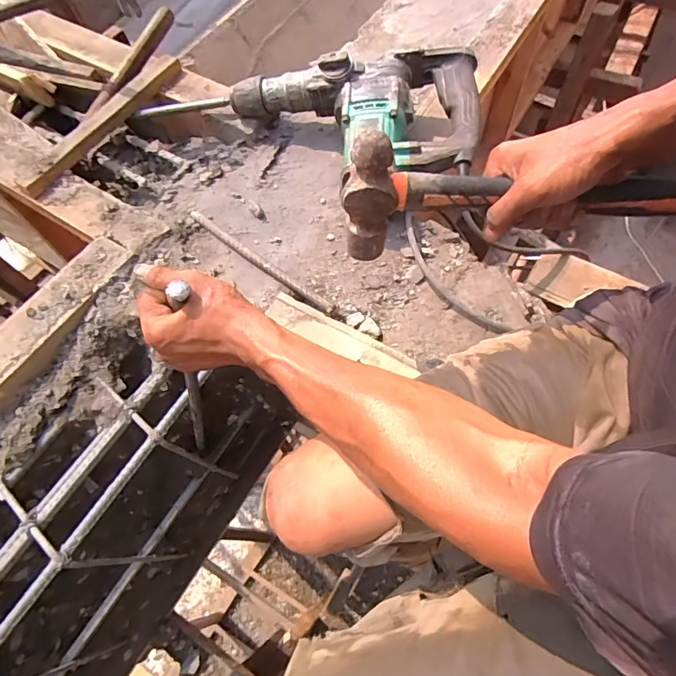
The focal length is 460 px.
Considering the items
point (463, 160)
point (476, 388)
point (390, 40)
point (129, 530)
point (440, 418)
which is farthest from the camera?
point (390, 40)

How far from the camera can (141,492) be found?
72.1 centimetres

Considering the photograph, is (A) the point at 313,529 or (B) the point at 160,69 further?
(B) the point at 160,69

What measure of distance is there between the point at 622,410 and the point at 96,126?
790 millimetres

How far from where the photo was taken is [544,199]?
13.94 inches

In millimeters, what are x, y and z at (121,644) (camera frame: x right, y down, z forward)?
(-334, 472, 728)

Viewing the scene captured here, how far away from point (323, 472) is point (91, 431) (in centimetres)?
36.5

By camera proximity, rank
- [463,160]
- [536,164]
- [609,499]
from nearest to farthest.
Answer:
[609,499] → [536,164] → [463,160]

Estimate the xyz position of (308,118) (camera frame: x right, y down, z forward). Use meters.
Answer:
(-0.045, -0.349, 0.723)

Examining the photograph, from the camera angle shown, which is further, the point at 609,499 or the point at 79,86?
the point at 79,86

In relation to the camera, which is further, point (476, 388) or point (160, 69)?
point (160, 69)

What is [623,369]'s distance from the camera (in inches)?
14.70

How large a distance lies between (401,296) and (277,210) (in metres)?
0.230

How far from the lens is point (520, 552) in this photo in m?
0.219

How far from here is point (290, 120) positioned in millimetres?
732

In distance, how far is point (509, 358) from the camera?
42.2 centimetres

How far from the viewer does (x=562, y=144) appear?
0.346m

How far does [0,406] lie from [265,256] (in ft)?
1.200

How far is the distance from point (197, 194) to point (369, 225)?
395 mm

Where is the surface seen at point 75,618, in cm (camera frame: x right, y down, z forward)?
(-37.1, 39.7, 67.0)

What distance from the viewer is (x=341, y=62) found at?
0.627 meters

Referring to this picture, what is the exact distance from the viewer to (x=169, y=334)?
38.8 cm

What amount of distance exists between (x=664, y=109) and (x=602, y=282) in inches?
12.98
